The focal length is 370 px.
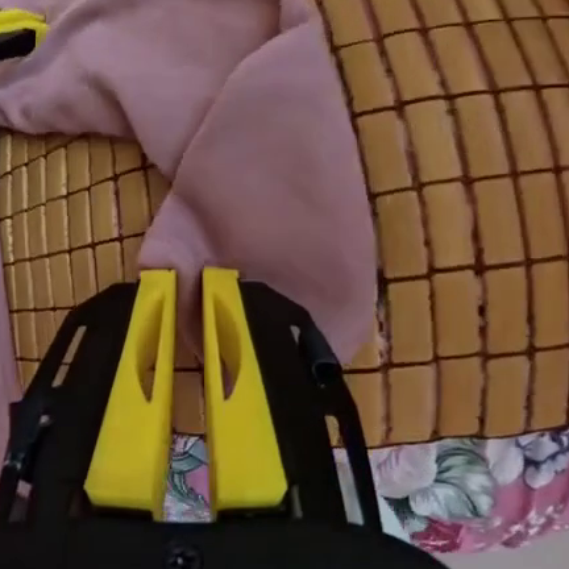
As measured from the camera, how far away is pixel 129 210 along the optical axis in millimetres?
207

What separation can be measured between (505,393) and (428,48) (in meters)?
0.173

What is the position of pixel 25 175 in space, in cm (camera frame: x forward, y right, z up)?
(23.0, -19.9, 8.7)

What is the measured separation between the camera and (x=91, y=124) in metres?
0.195

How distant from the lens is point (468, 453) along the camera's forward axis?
0.179 metres

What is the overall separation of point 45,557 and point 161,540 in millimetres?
18

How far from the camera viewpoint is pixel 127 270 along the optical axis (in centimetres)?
20.9

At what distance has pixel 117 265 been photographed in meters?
0.212

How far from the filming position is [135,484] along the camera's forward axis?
0.185ft

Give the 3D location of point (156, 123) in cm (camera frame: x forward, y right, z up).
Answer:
(17.2, -6.4, 8.5)

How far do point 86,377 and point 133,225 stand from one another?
15.3 centimetres

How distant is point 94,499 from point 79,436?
1.4 centimetres

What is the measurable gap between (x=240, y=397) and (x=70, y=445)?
0.120 ft

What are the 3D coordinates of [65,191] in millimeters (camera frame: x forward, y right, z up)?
(222, -152, 67)

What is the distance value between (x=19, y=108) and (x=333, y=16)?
220 mm

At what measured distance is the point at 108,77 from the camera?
0.175 metres

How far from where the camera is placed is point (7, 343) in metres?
0.241

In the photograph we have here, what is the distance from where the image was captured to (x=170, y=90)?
0.172m
